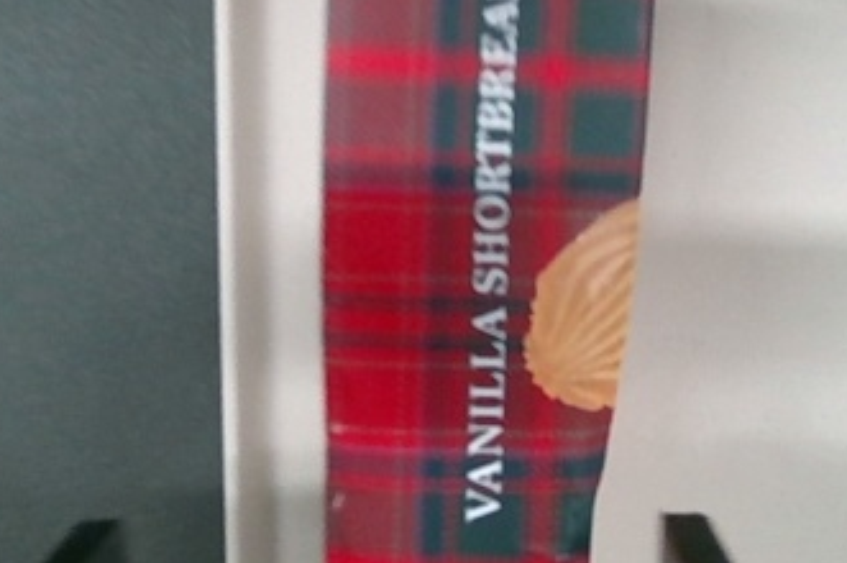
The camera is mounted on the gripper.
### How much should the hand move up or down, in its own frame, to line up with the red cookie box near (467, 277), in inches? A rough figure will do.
2 up

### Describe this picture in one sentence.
A red and green tartan package with white lettering and a picture of a ridged biscuit lies on a pale surface, with a dark grey area to the left.

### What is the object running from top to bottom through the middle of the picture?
It is a package of vanilla shortbread.

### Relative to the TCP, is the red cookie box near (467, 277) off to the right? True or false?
True

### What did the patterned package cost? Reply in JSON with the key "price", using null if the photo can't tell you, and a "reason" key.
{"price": null, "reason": "No price is visible in the photo, so the cost can't be told."}

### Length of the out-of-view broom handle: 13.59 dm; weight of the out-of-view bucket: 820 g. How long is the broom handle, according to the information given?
The broom handle is 13.59 dm long.

